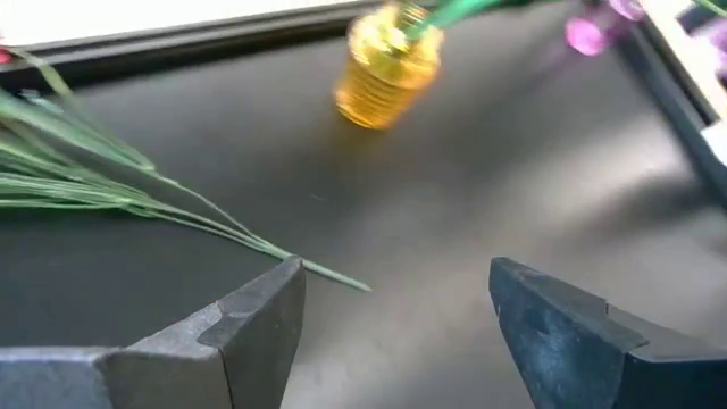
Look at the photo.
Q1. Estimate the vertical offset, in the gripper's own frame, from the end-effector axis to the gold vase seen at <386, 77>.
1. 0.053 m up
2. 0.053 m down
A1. 1

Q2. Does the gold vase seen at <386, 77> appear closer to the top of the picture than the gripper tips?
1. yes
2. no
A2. 1

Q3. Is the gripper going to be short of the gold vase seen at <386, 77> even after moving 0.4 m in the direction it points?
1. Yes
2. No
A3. 2

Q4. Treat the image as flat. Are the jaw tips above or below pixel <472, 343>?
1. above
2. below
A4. 1

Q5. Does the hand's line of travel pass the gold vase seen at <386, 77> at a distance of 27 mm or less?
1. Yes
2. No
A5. 2

